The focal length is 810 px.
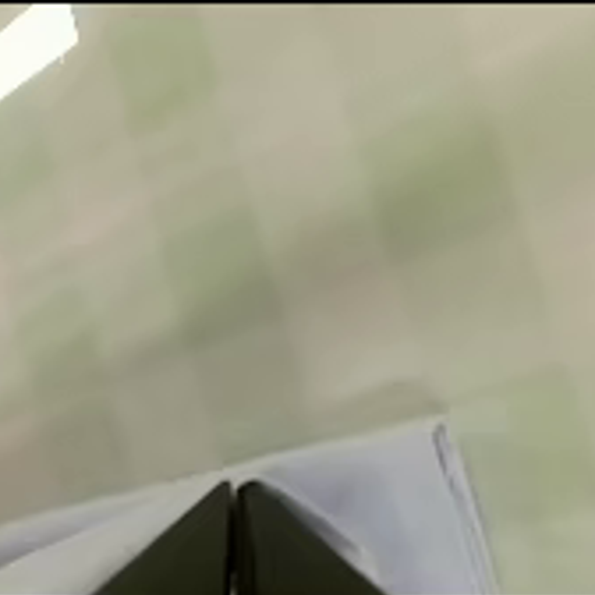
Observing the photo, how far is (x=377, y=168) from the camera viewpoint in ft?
0.832

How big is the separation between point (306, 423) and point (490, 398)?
0.060m

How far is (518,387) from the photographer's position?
0.235 metres

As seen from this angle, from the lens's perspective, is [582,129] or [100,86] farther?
[100,86]

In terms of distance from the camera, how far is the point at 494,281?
0.239 meters

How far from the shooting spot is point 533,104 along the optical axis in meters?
0.233

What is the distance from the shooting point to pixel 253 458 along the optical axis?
27.4 cm

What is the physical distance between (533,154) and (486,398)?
0.070 m

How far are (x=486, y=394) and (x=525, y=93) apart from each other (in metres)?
0.085

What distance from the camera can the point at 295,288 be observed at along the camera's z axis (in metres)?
0.268

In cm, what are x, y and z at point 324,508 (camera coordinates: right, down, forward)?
(0.9, 6.8, 25.9)

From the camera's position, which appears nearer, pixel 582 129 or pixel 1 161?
pixel 582 129

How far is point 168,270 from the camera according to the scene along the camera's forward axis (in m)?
0.290

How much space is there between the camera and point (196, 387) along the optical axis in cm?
28.6

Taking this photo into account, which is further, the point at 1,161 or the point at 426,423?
the point at 1,161

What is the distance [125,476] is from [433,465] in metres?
0.121

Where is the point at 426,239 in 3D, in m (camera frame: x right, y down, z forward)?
(0.038, -0.017, 0.247)

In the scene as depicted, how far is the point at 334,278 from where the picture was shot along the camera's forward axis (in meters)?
0.261

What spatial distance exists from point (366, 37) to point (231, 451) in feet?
0.464

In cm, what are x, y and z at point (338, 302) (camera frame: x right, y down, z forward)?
(1.3, 0.2, 26.1)

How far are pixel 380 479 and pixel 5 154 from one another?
0.199 m
